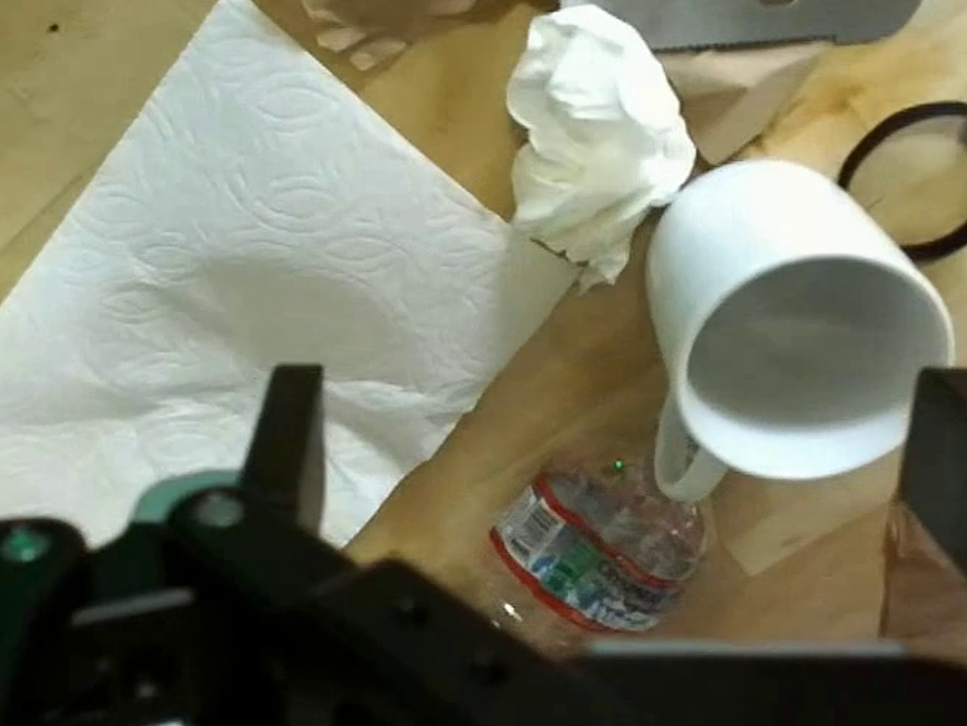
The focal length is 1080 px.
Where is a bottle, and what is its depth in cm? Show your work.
Location: (592, 552)
Opposite edges: (516, 500), (662, 614)
Size in the image = sqrt((662 - 516)**2 + (614 - 500)**2) = 185 px
Real size ~ 7.2 cm
Distance from the camera = focal length * real size / size in the image = 1080 * 7.2 / 185 = 42.0 cm
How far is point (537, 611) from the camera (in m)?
0.443
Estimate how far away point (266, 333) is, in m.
0.431
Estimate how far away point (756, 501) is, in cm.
46.8
